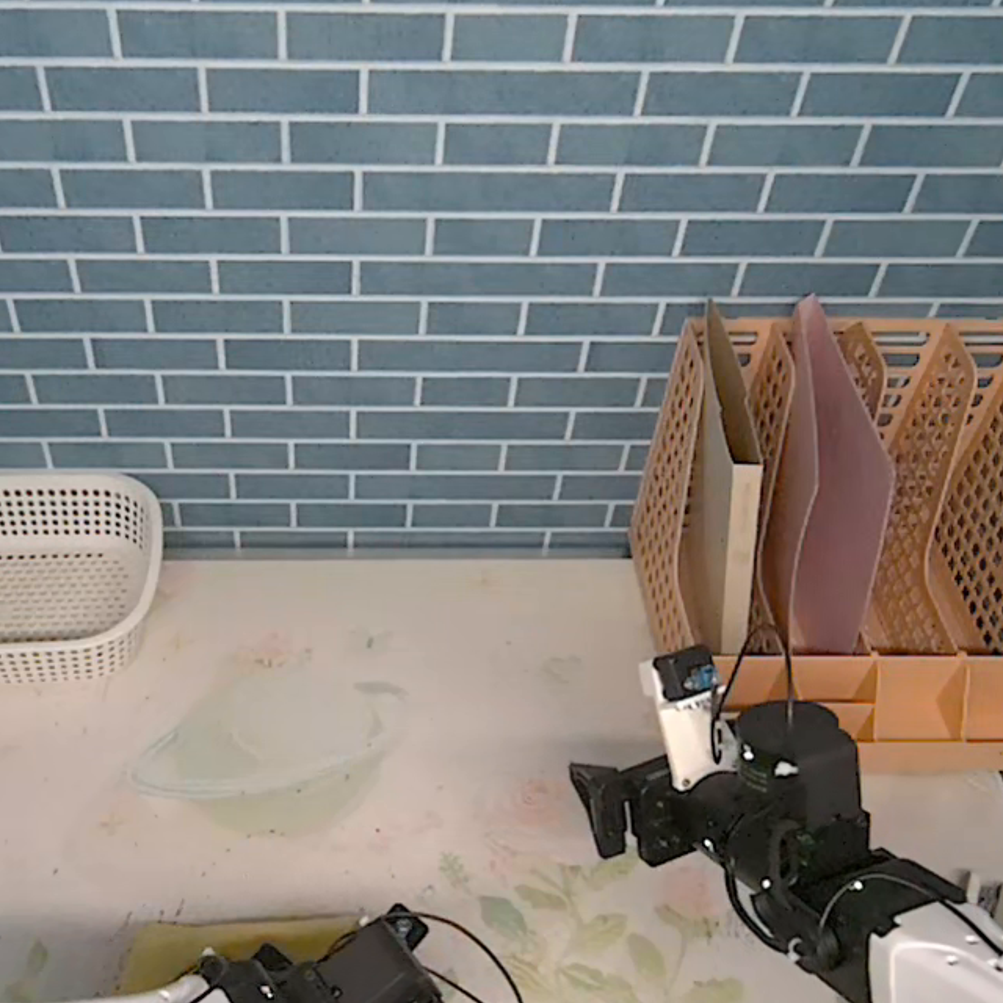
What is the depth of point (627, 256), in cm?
100.4
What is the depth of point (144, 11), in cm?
84.7
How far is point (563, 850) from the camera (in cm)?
101.6
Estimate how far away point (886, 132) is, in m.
0.925
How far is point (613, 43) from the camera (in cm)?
86.7
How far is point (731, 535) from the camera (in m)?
0.931
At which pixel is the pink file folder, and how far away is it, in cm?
(831, 475), 93.7 cm
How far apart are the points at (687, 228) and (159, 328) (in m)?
0.473
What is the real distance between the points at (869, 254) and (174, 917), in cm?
82.8
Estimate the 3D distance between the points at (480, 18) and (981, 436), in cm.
65.2
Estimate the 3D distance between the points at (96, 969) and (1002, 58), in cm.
100.2
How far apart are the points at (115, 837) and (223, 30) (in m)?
0.652
